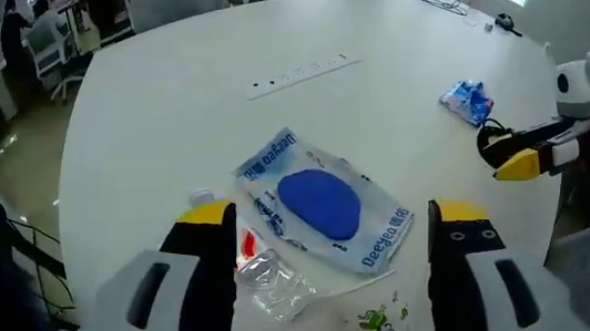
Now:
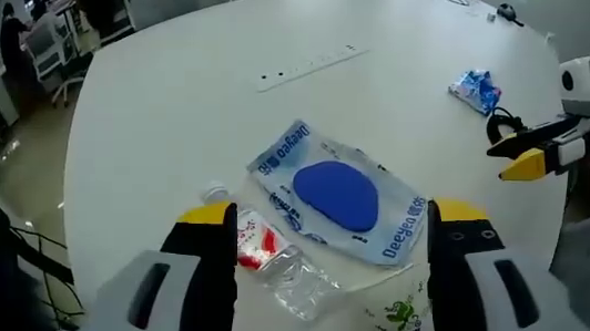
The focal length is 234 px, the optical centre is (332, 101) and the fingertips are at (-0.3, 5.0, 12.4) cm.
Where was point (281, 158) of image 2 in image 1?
[267, 165]
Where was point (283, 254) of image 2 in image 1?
[260, 257]
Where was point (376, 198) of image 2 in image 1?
[358, 207]
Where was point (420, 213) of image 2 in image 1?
[402, 223]
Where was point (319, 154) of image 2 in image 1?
[305, 162]
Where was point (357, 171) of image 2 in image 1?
[340, 180]
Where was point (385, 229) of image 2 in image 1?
[365, 238]
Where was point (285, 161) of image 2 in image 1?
[270, 167]
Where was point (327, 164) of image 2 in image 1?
[312, 172]
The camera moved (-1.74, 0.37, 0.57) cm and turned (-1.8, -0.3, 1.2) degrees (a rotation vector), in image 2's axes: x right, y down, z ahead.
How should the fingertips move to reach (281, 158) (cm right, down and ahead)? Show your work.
Match in image 1: (267, 165)
Lens distortion: too large to triangulate
Depth ≈ 28.5 cm
Right of the camera ≈ -6.4 cm
Down from the camera ≈ 7.3 cm
Offset = (right, down, depth) − fingertips = (-6.4, 7.3, 28.5) − (-0.3, 5.0, 12.4) = (-6.1, 2.3, 16.1) cm
Is that point where the fingertips would close? no
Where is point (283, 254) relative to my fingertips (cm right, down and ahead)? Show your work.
Match in image 1: (260, 257)
Lens distortion: too large to triangulate
Depth ≈ 16.5 cm
Right of the camera ≈ -4.2 cm
Down from the camera ≈ 13.0 cm
Offset = (right, down, depth) − fingertips = (-4.2, 13.0, 16.5) − (-0.3, 5.0, 12.4) = (-3.9, 8.0, 4.1) cm
Is that point where the fingertips would close? no
